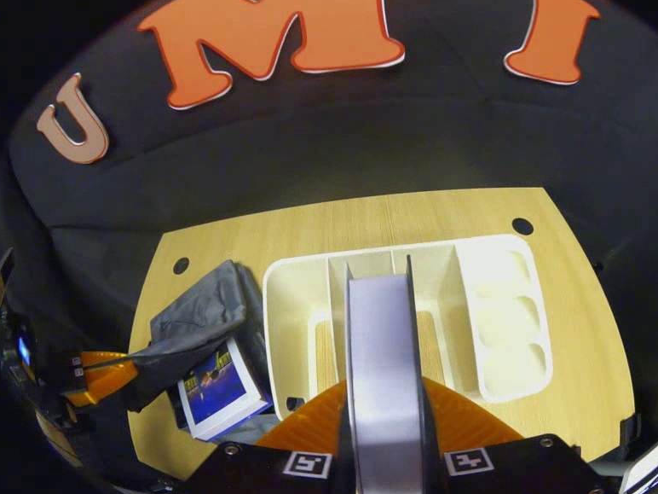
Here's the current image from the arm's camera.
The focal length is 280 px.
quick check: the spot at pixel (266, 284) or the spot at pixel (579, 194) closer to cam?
The spot at pixel (266, 284), it seems.
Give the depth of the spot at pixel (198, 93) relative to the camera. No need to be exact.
Maybe 0.33 m.
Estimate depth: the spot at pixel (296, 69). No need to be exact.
Roughly 0.32 m from the viewpoint.
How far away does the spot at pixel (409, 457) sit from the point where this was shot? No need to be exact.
That's 0.08 m.
